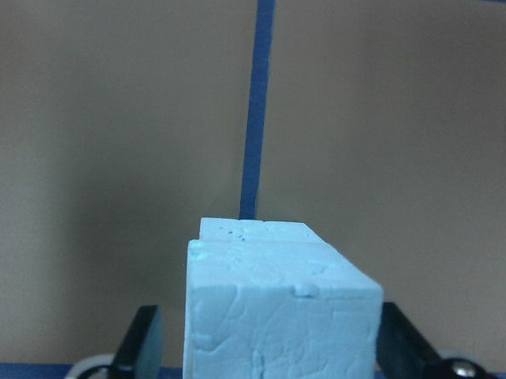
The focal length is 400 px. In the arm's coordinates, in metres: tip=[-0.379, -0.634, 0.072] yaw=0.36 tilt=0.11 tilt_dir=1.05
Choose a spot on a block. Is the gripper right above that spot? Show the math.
Block: at (281, 309)
Spot straight below the gripper: (264, 317)
Offset right in the picture ≈ 0.002 m
Offset up in the picture ≈ 0.012 m
Picture right, in the arm's axes = (cos(yaw), sin(yaw)) = (cos(0.36), sin(0.36)) = (0.936, 0.352)
Picture up, in the arm's axes = (-sin(yaw), cos(yaw)) = (-0.352, 0.936)
Move = offset right × picture right + offset up × picture up = 0.002 × (0.936, 0.352) + 0.012 × (-0.352, 0.936) = (-0.002, 0.012) m
New position = tip + move = (-0.379, -0.634) + (-0.002, 0.012) = (-0.381, -0.622) m
Distance to move = √((-0.002)² + 0.012²) = 0.012 m
Lined up (within 0.02 m)? 0.012 < 0.02, so yes
